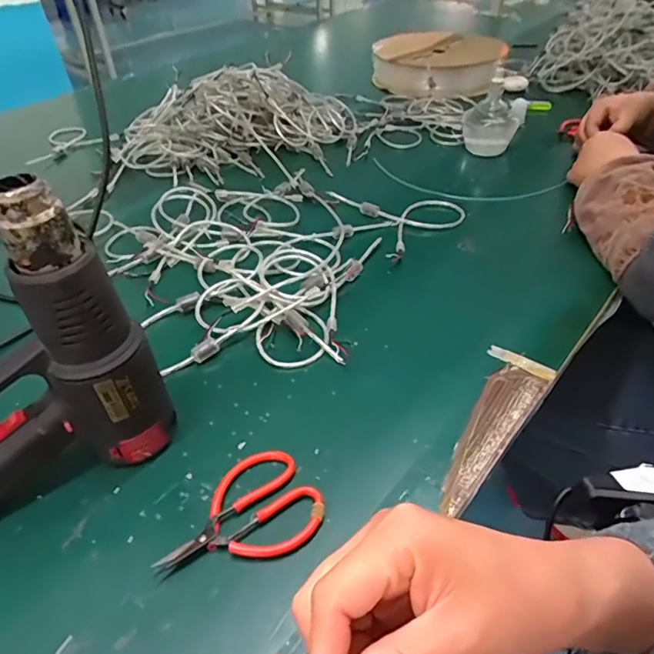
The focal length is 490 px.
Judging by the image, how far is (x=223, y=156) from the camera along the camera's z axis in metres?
0.807

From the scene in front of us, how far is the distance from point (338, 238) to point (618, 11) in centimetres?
87.8

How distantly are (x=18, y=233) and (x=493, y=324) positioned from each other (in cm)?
52.6

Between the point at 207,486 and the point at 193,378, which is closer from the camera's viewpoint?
the point at 207,486

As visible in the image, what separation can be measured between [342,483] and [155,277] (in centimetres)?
35.0

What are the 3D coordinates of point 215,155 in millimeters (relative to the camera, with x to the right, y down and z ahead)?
(-181, -281, 806)

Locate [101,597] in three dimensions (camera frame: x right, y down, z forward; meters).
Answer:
(-0.149, 0.179, 0.326)

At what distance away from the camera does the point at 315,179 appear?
0.825 metres

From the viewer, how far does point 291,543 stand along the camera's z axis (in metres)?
0.345

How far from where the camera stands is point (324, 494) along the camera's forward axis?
376mm

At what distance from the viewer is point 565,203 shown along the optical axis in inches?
27.24

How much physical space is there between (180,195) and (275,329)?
307 millimetres

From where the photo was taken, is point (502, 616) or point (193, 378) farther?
point (193, 378)

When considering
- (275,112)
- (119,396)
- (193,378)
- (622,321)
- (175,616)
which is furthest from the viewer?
(275,112)

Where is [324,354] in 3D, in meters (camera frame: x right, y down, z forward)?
(-0.003, 0.027, 0.484)

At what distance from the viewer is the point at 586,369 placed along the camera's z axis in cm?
65.0

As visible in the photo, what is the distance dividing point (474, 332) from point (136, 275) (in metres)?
0.424

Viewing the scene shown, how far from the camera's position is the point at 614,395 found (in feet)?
2.145

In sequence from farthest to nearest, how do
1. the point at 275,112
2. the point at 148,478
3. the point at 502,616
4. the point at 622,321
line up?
1. the point at 275,112
2. the point at 622,321
3. the point at 148,478
4. the point at 502,616

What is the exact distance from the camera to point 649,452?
26.50 inches

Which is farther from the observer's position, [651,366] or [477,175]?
[477,175]

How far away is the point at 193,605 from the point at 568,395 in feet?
1.843

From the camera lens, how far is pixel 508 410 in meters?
0.433
